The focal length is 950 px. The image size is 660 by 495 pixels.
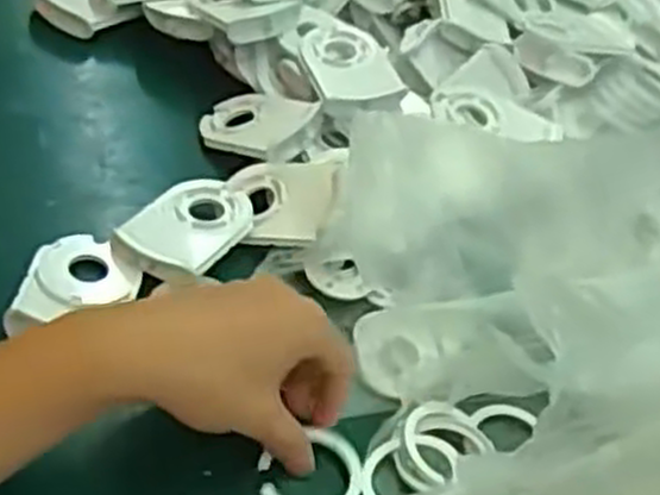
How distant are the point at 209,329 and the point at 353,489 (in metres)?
0.12

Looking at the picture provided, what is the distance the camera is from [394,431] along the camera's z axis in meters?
0.49

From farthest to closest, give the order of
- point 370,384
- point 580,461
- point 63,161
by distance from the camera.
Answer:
1. point 63,161
2. point 370,384
3. point 580,461

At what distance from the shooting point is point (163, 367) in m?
0.39

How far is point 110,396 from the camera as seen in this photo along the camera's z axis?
0.39 meters

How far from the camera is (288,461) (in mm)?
459

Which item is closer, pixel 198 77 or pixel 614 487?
pixel 614 487

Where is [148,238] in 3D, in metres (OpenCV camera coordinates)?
(-0.103, -0.005, 0.535)

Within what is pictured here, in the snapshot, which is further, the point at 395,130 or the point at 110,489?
the point at 395,130

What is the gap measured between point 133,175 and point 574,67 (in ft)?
1.01

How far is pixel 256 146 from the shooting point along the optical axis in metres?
0.60

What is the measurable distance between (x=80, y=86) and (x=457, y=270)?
292mm

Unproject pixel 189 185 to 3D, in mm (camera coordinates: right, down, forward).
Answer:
(-86, -38, 579)

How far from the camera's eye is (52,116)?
2.047 feet

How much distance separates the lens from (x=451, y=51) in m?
0.68

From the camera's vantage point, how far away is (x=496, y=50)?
0.67 metres

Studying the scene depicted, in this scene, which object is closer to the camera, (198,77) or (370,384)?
(370,384)

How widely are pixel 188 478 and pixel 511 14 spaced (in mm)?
423

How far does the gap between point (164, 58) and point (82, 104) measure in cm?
9.0

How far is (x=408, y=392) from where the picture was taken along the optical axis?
1.619ft

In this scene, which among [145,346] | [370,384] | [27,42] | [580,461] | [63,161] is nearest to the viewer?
[145,346]

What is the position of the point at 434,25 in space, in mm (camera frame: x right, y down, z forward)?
(74, -156, 673)
